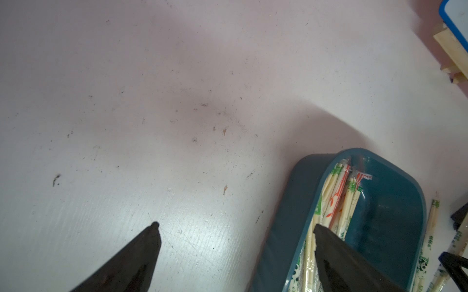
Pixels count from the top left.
The horizontal offset in the image from the tool tip to the teal storage box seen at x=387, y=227 is 20.5cm to the right.
The photo places the teal storage box at a depth of 21.7cm.
